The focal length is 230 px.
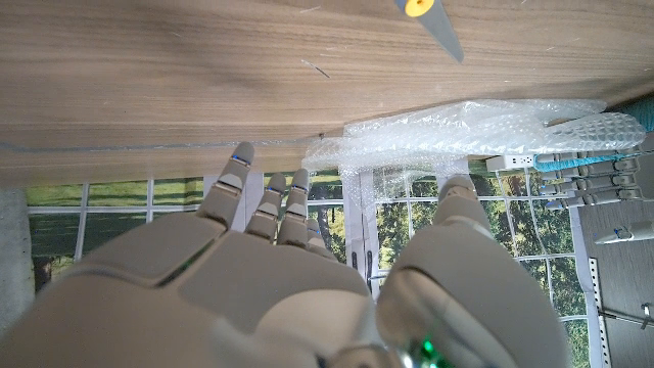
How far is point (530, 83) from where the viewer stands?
0.284 meters

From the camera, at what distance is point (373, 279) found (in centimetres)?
67.4

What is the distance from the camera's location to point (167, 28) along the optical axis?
0.147 metres

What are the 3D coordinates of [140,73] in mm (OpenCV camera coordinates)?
(-156, -89, 185)

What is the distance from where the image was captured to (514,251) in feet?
2.594

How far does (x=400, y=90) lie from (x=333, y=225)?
0.463m

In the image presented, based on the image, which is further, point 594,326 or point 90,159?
point 594,326

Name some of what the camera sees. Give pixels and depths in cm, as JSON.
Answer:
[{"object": "wrap", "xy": [470, 133], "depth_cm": 29.6}]

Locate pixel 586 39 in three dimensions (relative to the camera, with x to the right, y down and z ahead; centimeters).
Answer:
(23.5, -13.0, 21.0)

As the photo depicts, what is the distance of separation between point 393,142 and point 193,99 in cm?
24.8

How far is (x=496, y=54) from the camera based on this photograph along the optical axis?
0.215 metres

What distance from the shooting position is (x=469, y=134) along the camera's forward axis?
296 mm

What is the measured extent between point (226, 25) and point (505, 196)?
3.254 ft

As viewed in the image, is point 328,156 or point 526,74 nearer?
point 526,74

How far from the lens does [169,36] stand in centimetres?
15.4

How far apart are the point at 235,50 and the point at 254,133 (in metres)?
0.171

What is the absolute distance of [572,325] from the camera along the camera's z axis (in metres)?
0.790

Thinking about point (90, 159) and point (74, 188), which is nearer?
point (90, 159)
